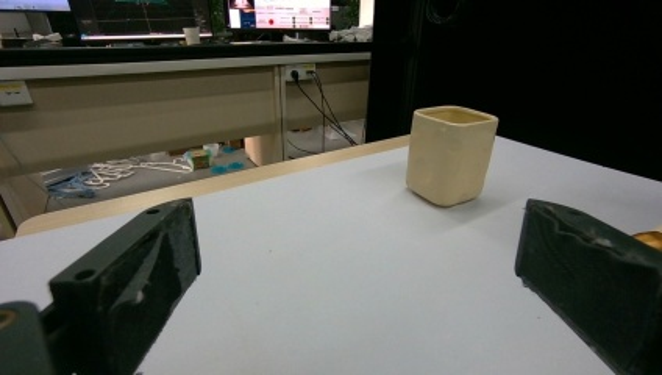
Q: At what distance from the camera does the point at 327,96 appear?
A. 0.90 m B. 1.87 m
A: B. 1.87 m
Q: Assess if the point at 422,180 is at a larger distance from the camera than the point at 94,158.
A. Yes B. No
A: B. No
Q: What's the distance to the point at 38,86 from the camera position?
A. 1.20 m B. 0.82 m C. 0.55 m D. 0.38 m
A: A. 1.20 m
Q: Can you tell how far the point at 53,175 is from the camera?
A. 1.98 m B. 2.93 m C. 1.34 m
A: A. 1.98 m
